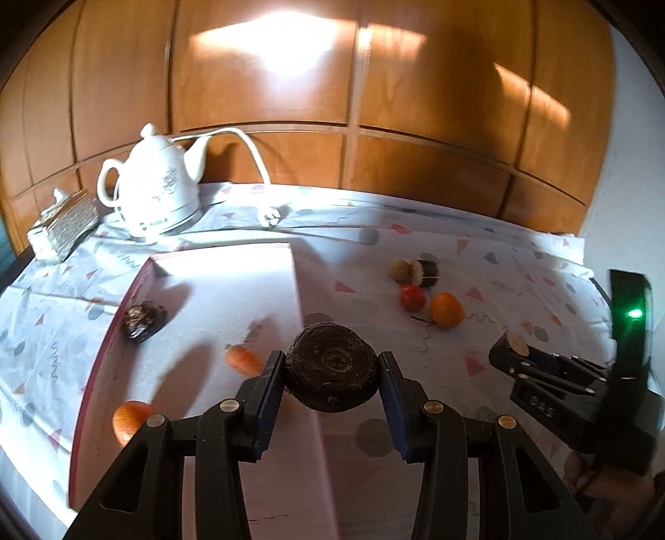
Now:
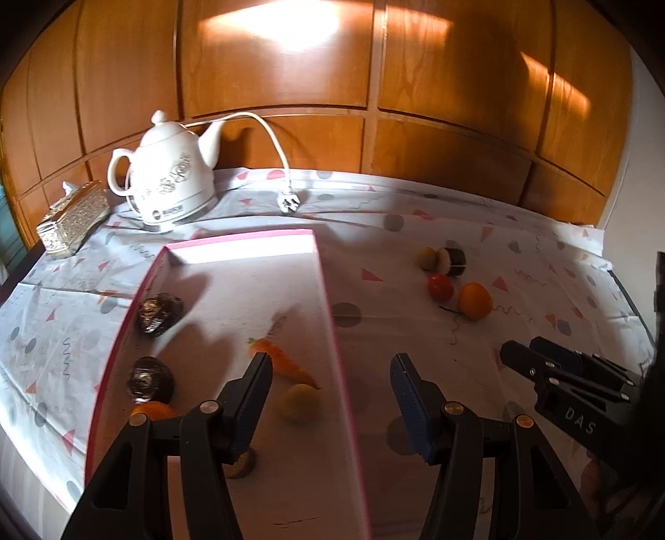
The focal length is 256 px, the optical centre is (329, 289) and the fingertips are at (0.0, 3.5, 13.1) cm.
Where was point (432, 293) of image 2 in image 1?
[404, 304]
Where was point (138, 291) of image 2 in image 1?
[123, 299]
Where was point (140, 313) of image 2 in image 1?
[126, 320]
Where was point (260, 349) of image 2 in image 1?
[235, 354]
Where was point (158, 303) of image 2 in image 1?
[143, 310]
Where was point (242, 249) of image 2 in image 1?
[223, 262]
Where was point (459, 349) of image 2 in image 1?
[430, 357]
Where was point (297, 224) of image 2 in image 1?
[276, 238]
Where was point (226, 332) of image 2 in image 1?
[205, 339]
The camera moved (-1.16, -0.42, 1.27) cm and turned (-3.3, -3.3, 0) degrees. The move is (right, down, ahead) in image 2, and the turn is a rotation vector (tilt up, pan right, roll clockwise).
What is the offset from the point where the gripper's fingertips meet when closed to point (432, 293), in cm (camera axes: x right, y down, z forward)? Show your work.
Match in image 1: (404, 304)
Lens distortion: too large to triangulate
Estimated depth: about 25.7 cm
Right of the camera: about 10.9 cm
Down from the camera: about 0.5 cm
From the fingertips = (right, down, depth) - fingertips = (10.9, 0.5, 25.7) - (0.0, 3.5, 13.1) = (10.9, -3.0, 12.6) cm
Is that point where the fingertips would close? no
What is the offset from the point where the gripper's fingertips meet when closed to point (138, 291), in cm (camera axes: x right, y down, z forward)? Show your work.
Match in image 1: (123, 299)
Lens distortion: too large to triangulate
Estimated depth: about 20.2 cm
Right of the camera: about -19.1 cm
Down from the camera: about 0.2 cm
From the fingertips = (right, down, depth) - fingertips = (-19.1, 0.2, 20.2) - (0.0, 3.5, 13.1) = (-19.1, -3.3, 7.1) cm
Is that point where the fingertips would close? no
